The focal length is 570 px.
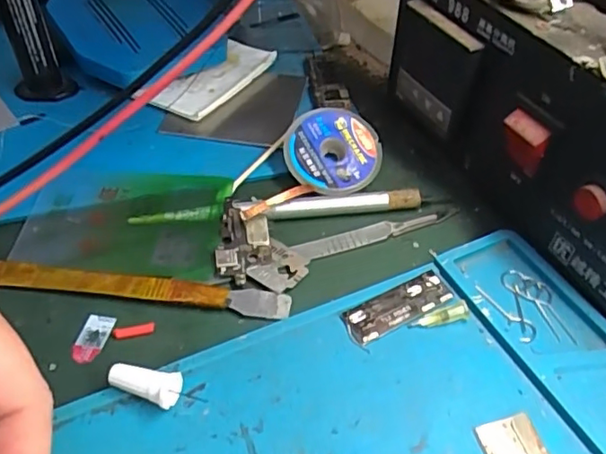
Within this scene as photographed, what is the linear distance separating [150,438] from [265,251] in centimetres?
8.5

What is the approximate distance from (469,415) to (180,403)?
96mm

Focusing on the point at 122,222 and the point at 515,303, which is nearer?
the point at 515,303

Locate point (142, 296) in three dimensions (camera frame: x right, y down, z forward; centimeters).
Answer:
(-6.2, 2.7, 22.4)

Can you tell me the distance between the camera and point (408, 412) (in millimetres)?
190

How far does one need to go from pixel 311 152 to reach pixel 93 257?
4.15 inches

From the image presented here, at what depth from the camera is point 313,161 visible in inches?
10.46

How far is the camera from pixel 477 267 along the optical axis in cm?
23.3

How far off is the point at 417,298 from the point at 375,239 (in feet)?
0.12

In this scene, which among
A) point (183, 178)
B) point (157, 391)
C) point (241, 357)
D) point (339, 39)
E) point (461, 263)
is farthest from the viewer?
point (339, 39)

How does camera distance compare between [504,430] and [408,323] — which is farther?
[408,323]

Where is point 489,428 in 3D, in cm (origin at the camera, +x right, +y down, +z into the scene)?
(6.1, 6.6, 18.5)

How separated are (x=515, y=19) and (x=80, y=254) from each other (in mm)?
194

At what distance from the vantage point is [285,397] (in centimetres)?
19.3

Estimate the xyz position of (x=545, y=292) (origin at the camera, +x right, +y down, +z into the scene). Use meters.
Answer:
(0.096, 0.026, 0.224)

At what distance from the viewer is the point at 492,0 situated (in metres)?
0.21

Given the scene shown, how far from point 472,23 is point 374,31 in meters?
0.14

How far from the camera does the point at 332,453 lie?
181 mm

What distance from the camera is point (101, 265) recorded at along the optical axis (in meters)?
0.23

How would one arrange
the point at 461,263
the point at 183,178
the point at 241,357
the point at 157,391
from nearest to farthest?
the point at 157,391
the point at 241,357
the point at 461,263
the point at 183,178

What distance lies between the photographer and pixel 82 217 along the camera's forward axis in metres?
0.26

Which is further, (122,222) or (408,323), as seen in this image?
(122,222)

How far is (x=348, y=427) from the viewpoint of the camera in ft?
0.61
